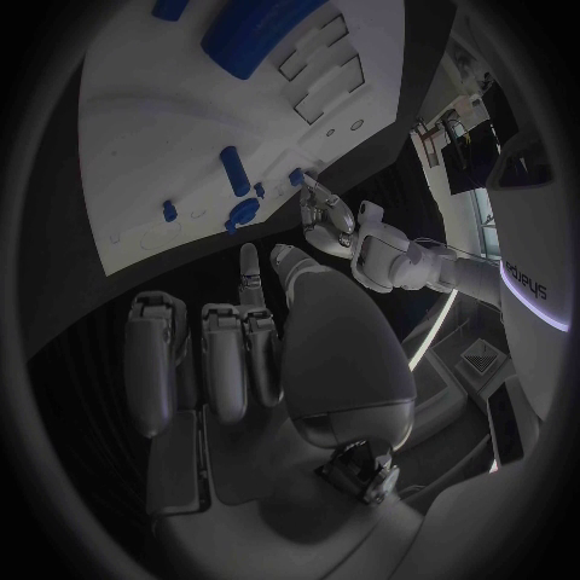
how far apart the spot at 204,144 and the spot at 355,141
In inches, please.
11.2 inches
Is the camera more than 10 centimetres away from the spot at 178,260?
Yes
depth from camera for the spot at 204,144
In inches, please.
4.0 inches
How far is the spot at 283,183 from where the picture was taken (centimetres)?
28.7 centimetres
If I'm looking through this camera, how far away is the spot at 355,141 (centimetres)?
25.2 centimetres
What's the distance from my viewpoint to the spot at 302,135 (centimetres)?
18.0 centimetres
